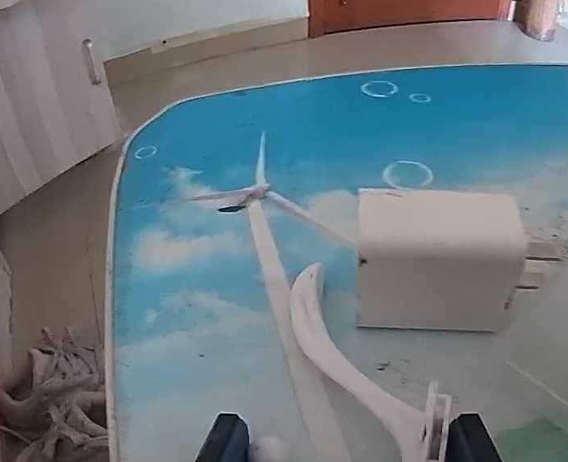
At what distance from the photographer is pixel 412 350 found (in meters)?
0.140

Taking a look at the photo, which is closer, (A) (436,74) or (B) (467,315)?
(B) (467,315)

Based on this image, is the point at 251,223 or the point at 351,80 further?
the point at 351,80

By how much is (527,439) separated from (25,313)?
0.924 m

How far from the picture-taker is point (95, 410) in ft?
1.983

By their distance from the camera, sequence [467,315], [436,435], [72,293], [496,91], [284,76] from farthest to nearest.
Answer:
[284,76] > [72,293] > [496,91] > [467,315] > [436,435]

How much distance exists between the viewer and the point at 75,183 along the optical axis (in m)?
1.121

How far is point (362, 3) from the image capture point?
5.326 feet

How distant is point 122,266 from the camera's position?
17.6 cm

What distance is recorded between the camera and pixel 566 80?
273mm

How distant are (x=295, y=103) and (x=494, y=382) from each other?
0.175 meters

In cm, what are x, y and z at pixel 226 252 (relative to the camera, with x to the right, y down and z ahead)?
(-2.0, 0.8, 17.6)

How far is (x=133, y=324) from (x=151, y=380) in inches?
0.92

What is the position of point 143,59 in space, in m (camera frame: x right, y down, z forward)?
(-0.449, -0.544, 1.469)

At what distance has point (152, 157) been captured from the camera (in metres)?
0.227

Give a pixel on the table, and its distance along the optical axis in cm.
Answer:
(463, 136), 22.4 cm

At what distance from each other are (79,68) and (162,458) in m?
0.922

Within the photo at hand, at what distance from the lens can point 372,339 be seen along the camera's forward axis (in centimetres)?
14.4
